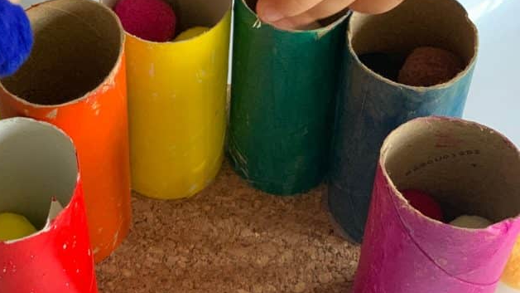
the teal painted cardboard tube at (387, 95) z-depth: 17 in
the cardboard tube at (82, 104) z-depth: 17 in
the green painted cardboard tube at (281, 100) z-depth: 18 in
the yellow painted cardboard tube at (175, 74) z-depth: 18 in
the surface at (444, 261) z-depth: 16 in
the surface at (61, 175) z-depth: 16 in
